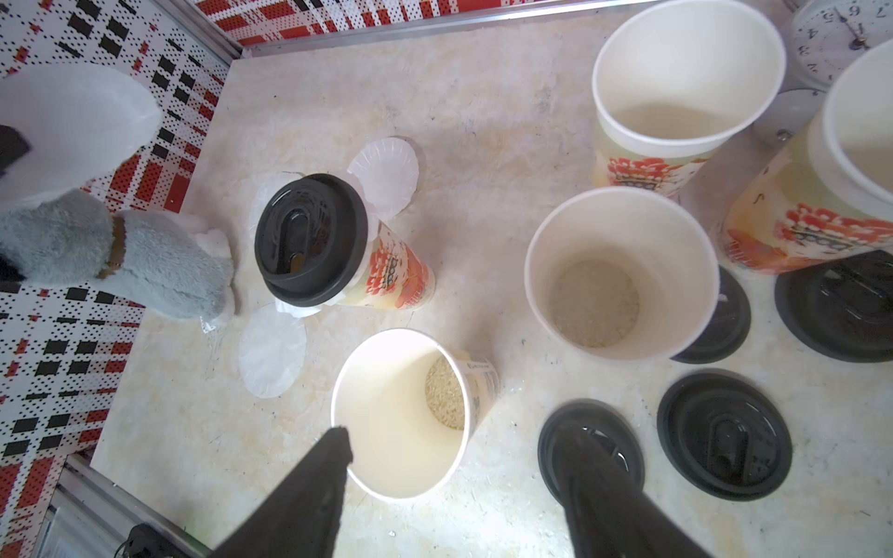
The lateral shift required before the jaws line up with the black lid at (309, 237) is 9 centimeters to the left.
To be level with the black lid at (309, 237), the gripper must still advance 13 centimeters.
